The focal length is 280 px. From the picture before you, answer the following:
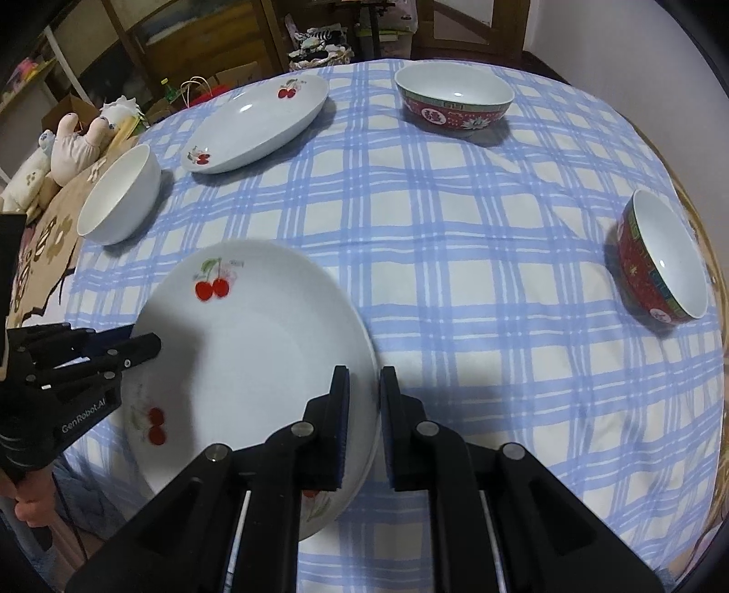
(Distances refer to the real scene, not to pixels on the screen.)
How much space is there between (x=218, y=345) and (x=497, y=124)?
32.8 centimetres

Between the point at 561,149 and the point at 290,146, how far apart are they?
0.905 ft

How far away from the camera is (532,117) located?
0.738ft

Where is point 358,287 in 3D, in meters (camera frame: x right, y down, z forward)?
(-0.003, -0.010, 0.179)

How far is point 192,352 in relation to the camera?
171 millimetres

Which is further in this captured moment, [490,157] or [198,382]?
[490,157]

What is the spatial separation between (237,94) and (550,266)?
0.48 meters

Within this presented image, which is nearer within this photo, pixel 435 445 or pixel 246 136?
pixel 435 445

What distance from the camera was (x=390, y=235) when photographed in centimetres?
18.6

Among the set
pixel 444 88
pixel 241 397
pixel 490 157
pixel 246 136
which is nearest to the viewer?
pixel 241 397

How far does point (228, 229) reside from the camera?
212mm

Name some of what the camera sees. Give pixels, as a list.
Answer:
- white bowl (121, 201)

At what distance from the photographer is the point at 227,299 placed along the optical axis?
175 millimetres

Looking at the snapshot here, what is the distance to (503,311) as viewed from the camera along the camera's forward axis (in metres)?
0.16

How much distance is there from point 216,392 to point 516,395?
0.625 feet

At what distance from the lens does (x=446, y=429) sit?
0.08 m

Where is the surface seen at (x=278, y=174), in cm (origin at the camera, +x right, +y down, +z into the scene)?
(-7.7, -11.6, 22.7)

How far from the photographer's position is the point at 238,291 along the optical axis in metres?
0.17
